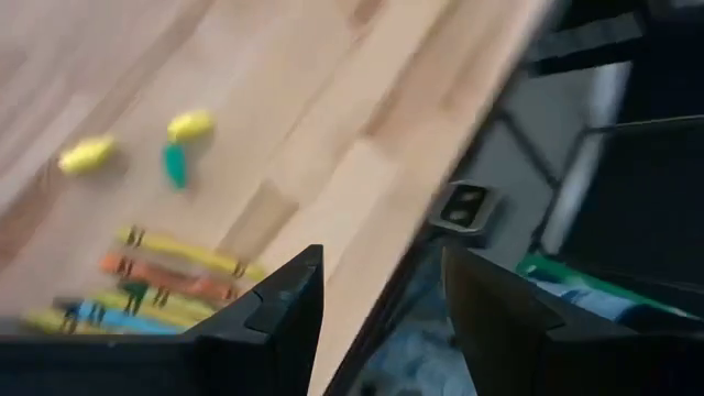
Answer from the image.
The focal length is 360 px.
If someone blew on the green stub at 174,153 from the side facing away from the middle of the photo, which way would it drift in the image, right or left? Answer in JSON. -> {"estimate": "right"}
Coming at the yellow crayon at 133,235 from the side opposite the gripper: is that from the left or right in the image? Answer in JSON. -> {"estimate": "left"}
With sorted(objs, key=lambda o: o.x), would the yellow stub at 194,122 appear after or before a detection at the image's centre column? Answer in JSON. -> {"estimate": "before"}
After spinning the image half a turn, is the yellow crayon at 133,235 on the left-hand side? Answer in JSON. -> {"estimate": "no"}
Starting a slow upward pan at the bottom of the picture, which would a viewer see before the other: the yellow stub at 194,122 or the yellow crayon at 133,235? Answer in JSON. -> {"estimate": "the yellow crayon"}
